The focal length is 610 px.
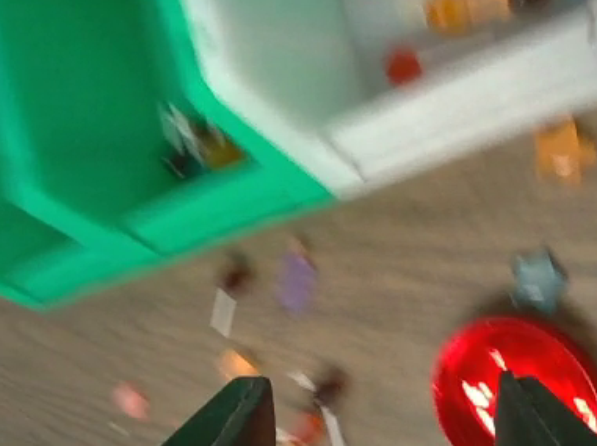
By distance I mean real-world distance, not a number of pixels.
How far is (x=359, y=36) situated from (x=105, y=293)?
0.787ft

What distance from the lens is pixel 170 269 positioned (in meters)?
0.35

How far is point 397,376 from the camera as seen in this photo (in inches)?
10.38

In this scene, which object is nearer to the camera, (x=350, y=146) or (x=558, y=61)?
(x=558, y=61)

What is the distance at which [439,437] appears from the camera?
25.5 centimetres

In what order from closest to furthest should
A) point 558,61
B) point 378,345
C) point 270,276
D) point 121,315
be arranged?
1. point 558,61
2. point 378,345
3. point 270,276
4. point 121,315

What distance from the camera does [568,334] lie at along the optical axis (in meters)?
0.21

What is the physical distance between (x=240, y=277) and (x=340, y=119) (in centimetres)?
12.0

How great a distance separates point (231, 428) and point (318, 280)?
0.21 metres

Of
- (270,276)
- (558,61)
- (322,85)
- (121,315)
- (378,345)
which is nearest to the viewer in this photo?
(558,61)

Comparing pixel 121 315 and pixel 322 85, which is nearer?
pixel 322 85

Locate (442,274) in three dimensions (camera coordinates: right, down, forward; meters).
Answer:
(0.058, 0.021, 0.242)

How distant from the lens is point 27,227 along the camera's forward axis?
38.4cm

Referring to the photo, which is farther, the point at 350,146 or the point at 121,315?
the point at 121,315

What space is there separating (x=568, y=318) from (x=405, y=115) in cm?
9.5

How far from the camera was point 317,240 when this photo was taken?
0.921ft

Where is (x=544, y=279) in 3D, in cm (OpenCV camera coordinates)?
(8.9, 2.1, 21.3)

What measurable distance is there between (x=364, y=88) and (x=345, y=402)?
5.65 inches

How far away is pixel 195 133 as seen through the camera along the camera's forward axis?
304mm

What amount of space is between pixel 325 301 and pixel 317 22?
12.5 centimetres

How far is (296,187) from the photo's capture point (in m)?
0.23

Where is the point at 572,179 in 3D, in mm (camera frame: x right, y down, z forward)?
(95, -15, 202)

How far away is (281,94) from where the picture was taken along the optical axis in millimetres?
200
